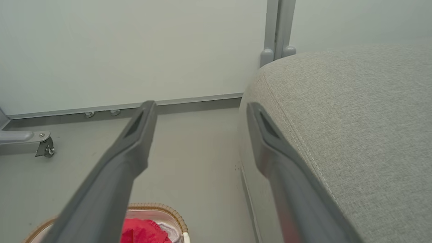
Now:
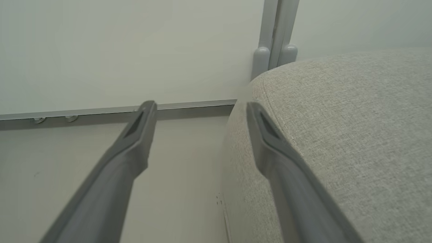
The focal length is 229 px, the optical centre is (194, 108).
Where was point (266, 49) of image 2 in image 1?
[270, 51]
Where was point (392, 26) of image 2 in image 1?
[373, 26]
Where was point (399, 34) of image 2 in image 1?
[380, 32]
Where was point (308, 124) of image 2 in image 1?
[285, 91]
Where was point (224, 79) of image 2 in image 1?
[238, 75]
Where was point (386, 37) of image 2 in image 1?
[368, 35]
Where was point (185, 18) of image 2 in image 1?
[207, 29]
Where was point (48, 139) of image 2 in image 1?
[99, 128]
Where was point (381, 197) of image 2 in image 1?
[316, 119]
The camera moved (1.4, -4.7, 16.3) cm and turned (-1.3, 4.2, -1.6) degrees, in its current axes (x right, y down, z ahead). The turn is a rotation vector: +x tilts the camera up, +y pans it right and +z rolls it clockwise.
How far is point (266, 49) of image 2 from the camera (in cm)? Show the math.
Same point in image 1: (270, 51)
Lens distortion: small
Corrected for the turn = (270, 51) rotated by (1.3, -4.2, 1.6) degrees = (254, 49)
Shift in x = 254 - 266 = -12 px
Pixels from centre = 254 - 194 = 60 px
Depth = (focal length * move right - pixels from centre * move ahead) / shift = (229 * 1.4 - 60 * 16.3) / (-12) = (320.6 - 978) / (-12) = -657.4 / (-12) = 54.8 cm
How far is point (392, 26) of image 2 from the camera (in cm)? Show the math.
Same point in image 1: (373, 26)
Lens distortion: too large to triangulate
Estimated depth: about 52.5 cm
